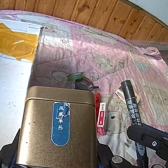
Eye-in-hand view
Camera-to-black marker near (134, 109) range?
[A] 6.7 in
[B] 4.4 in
[A] 6.7 in
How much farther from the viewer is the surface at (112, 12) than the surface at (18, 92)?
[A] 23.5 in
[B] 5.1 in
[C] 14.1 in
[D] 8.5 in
[C] 14.1 in
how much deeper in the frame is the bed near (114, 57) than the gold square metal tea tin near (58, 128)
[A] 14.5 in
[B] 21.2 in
[B] 21.2 in
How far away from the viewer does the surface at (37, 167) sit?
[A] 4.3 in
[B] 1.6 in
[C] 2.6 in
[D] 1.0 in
[C] 2.6 in
